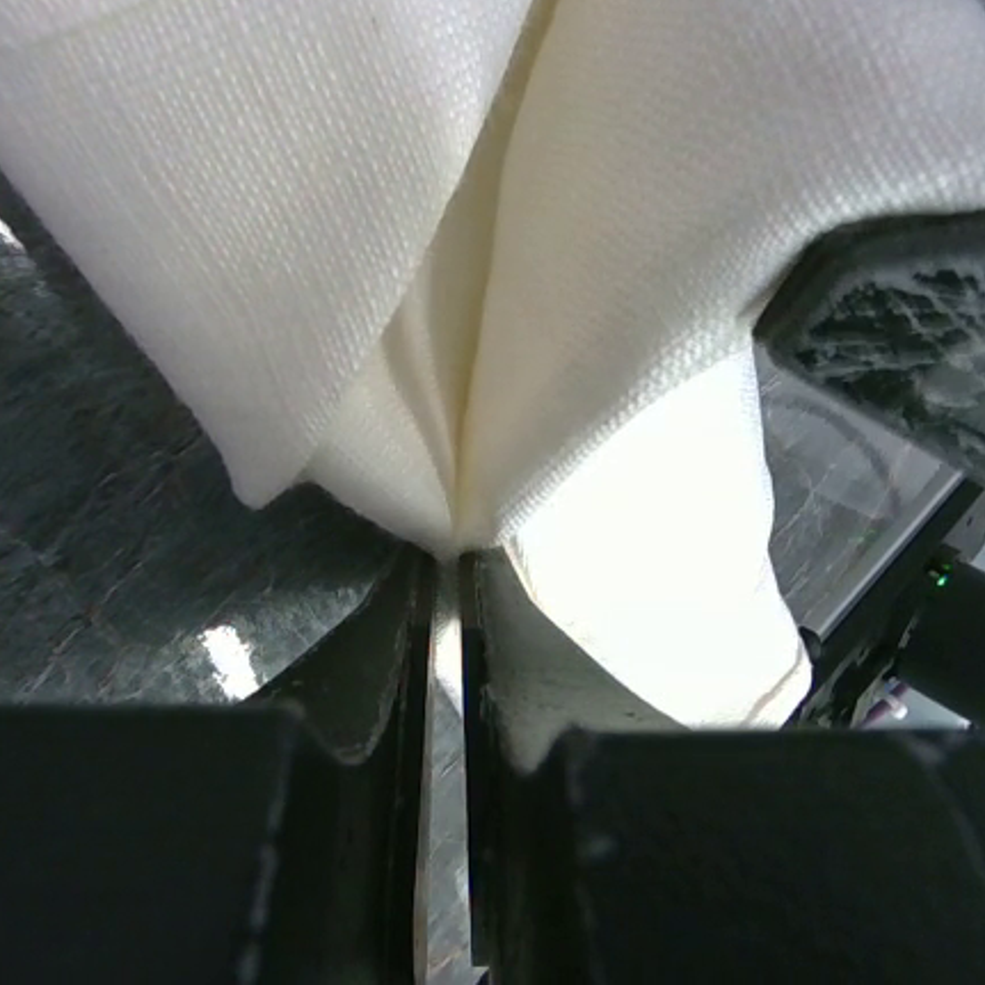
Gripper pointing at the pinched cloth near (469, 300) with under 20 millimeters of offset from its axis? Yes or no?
No
